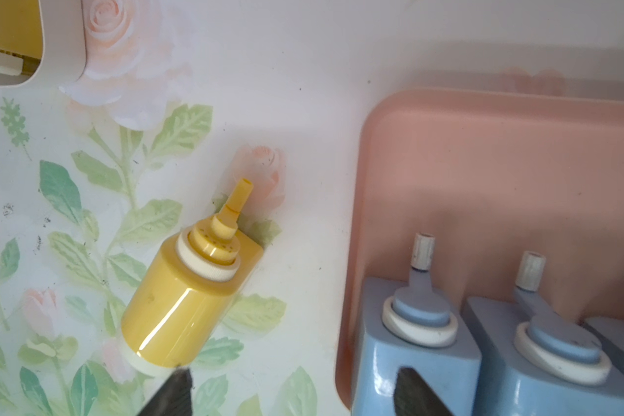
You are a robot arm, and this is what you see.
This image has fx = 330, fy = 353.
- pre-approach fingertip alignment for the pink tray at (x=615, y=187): 187 millimeters right, 4 millimeters up
